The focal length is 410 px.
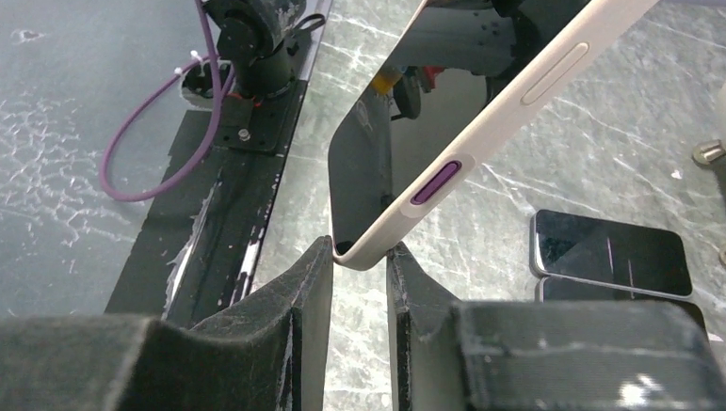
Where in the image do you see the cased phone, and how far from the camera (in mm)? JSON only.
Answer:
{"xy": [480, 125], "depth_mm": 101}

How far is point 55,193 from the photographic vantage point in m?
0.426

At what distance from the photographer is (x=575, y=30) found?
3.29 inches

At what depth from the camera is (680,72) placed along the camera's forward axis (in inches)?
20.29

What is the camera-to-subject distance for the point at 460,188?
0.431m

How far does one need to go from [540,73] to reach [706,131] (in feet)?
1.752

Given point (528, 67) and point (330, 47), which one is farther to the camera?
point (330, 47)

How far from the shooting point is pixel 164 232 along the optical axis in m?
0.403

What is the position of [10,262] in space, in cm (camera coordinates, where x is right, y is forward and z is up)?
(-32.8, 39.1, -5.3)

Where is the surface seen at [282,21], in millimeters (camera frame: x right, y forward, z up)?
(-76, 387, 176)

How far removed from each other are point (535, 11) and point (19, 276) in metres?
0.473

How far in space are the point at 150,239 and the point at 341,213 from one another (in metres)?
0.319

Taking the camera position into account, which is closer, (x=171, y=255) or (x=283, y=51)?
(x=171, y=255)

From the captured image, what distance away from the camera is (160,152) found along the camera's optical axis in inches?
17.67

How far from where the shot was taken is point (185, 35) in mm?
541

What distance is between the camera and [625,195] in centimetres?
42.7

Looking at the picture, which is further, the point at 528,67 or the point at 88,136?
the point at 88,136

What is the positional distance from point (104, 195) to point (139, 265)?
96mm
